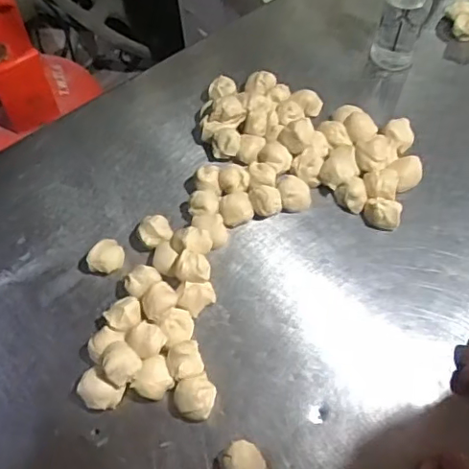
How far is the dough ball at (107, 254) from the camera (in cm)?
71.4
